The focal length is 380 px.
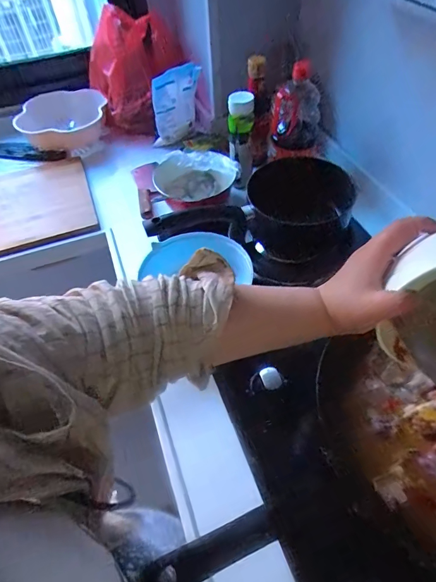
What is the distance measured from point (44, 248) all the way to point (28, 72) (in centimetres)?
50.7

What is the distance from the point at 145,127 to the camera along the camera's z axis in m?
1.16

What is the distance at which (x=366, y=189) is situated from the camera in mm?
999

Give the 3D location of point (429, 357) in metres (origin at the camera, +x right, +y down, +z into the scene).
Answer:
(0.186, 0.059, 0.338)

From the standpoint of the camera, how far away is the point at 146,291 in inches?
13.06

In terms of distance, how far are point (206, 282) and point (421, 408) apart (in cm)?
30.2

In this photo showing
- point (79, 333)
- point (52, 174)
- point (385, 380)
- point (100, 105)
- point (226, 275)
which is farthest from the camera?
point (100, 105)

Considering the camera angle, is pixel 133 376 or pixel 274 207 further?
pixel 274 207

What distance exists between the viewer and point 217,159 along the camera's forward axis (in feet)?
2.79

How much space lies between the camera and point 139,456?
490 millimetres

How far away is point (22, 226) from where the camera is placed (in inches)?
32.77

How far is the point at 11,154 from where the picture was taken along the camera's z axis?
1.06m

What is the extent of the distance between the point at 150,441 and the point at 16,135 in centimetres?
93.2

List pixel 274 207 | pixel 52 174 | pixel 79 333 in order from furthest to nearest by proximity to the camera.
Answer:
pixel 52 174
pixel 274 207
pixel 79 333

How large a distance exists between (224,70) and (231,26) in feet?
0.32

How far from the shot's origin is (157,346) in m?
0.32

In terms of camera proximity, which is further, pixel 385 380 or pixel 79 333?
pixel 385 380

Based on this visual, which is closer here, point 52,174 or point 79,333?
point 79,333

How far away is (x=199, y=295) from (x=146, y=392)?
96 millimetres

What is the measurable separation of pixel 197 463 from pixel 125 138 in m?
0.89

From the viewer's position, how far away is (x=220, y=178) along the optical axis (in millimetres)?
855

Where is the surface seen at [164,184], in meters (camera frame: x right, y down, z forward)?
(-0.125, -0.248, 0.884)

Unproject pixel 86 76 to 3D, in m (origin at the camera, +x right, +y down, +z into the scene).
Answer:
(-0.393, -0.639, 1.126)
